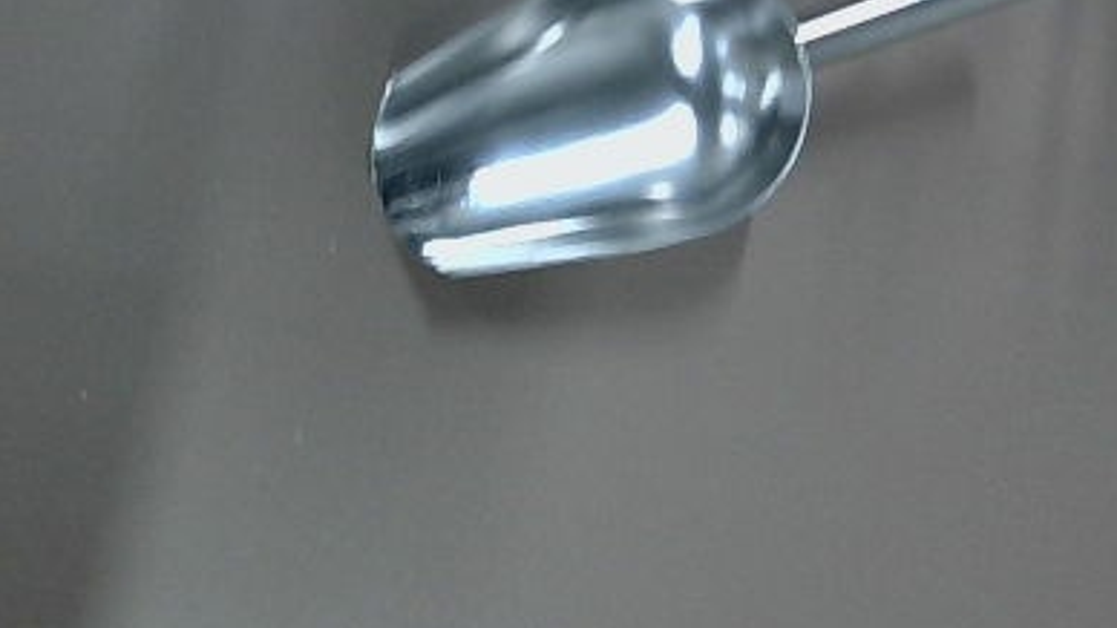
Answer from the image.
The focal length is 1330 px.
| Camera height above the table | 17.9 inches |
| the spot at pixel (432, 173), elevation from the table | 0.6 inches |
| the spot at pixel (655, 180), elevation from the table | 1.1 inches |
